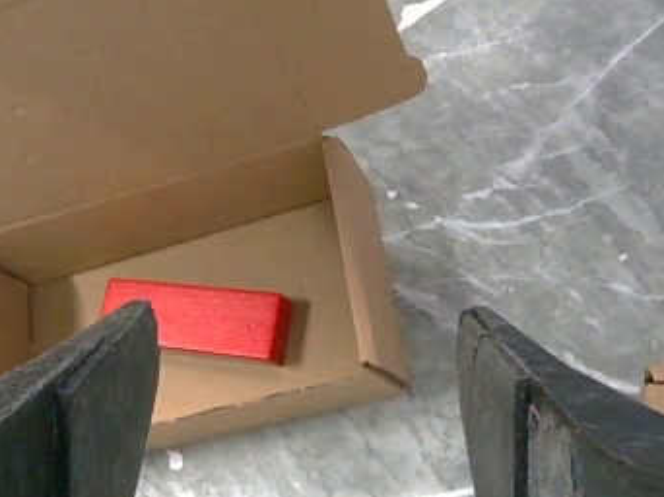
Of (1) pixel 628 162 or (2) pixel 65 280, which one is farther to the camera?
(2) pixel 65 280

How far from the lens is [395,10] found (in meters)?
0.36

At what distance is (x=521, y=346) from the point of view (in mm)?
117

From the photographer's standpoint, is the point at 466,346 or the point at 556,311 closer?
the point at 466,346

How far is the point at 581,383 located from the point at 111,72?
200 millimetres

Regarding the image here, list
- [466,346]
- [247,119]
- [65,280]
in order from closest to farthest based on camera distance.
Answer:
[466,346] < [247,119] < [65,280]

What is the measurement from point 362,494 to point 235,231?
0.417 ft

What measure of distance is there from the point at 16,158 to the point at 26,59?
0.05 meters

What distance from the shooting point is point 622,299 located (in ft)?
0.94

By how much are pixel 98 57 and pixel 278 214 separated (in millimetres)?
121

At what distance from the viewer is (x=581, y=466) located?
7.9 cm

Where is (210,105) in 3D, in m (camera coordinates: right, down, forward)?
(-0.043, -0.051, 0.270)

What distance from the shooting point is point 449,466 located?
0.945 ft

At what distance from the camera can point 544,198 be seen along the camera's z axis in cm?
30.8

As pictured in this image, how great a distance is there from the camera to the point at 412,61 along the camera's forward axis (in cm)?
25.3

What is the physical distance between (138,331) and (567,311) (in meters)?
0.20

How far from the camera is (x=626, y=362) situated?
279mm

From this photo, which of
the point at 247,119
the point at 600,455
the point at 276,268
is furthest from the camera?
the point at 276,268

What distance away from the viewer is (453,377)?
298mm

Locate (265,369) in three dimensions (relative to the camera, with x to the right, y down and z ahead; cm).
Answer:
(-2.8, 5.1, 32.2)

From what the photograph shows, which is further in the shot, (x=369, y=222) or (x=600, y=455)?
(x=369, y=222)

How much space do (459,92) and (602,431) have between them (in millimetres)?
269

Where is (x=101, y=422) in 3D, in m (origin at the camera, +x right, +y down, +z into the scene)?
(-0.035, 0.026, 0.115)
